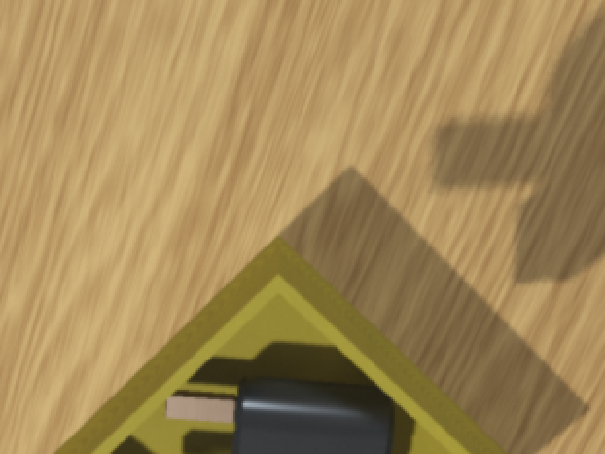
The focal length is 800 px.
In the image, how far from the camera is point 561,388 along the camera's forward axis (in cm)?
22.0

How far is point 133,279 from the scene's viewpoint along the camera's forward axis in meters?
0.208

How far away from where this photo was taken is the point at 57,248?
20.5 cm

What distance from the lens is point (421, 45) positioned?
0.639 feet

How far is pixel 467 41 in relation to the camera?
195mm

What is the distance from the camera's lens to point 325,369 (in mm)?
213

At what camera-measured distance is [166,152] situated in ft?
0.655
